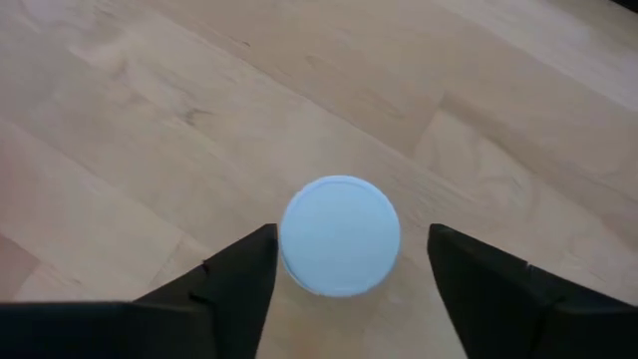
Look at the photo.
What's the range from the camera to pixel (x=411, y=112)?
Around 180 mm
Where along the depth axis is pixel (x=444, y=184), counting from the camera?
Around 172 mm
Depth of pixel (x=590, y=150) from the viewer?
Around 179 mm
Taking pixel (x=347, y=213) as the reference, how far behind it is pixel (x=520, y=33) in depth?
Around 93 mm
From where this photo was taken, how far away is pixel (x=301, y=158)?
Around 172 mm
